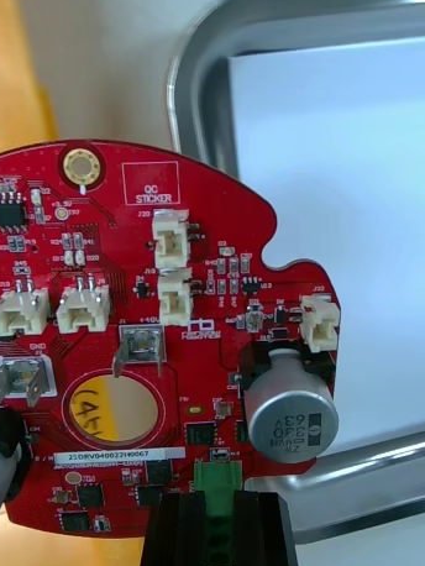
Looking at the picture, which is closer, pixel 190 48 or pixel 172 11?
pixel 190 48

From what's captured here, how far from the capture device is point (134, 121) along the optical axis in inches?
8.23

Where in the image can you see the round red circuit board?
(127,356)

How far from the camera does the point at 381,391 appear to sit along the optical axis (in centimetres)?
26.6

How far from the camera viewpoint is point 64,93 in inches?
7.95

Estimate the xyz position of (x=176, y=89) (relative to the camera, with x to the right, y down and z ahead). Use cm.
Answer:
(-1.3, -7.1, 17.9)

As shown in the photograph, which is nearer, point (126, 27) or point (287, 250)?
point (126, 27)

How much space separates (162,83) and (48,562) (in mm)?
254

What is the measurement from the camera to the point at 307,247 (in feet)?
0.766

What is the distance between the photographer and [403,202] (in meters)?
0.235

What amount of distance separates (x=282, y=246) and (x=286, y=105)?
64 mm

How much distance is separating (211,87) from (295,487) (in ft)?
0.676

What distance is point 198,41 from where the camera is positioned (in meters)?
0.176

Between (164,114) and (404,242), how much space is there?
132 millimetres

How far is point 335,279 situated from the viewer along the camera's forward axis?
241 millimetres

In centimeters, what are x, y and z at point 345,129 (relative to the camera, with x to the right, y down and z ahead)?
(6.1, -7.0, 22.0)

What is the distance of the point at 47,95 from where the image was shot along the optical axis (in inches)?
7.93

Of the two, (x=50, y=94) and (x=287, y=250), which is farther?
(x=287, y=250)
